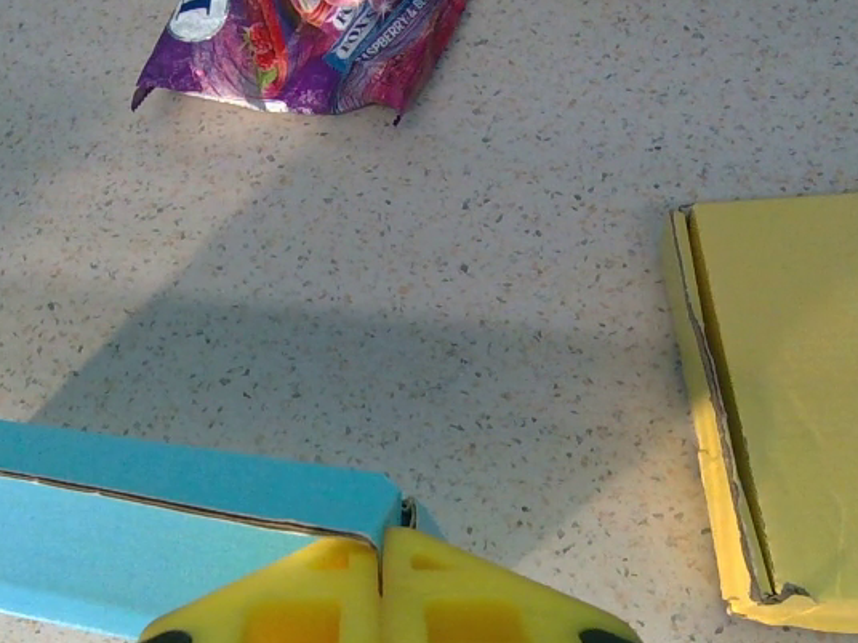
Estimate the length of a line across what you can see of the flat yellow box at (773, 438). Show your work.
Physical span ≈ 14.1 cm
Edge pixels: (773, 199), (773, 624)
Span in the image = 624 − 199 = 425 px
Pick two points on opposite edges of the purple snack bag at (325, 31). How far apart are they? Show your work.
Physical span ≈ 13.9 cm
Edge pixels: (162, 31), (453, 31)
Span in the image = 453 − 162 = 291 px
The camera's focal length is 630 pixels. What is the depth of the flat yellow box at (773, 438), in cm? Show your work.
Distance = focal length × physical span ÷ span in the image = 630 × 14.1 ÷ 425 = 20.9 cm
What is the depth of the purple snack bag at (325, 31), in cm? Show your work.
Distance = focal length × physical span ÷ span in the image = 630 × 13.9 ÷ 291 = 30.1 cm
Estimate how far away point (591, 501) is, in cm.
22.1
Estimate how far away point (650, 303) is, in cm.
24.6
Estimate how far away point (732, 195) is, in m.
0.259
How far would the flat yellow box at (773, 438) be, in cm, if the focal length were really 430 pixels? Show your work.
Distance = focal length × physical span ÷ span in the image = 430 × 14.1 ÷ 425 = 14.3 cm
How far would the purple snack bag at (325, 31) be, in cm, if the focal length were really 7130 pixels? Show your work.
Distance = focal length × physical span ÷ span in the image = 7130 × 13.9 ÷ 291 = 340.6 cm
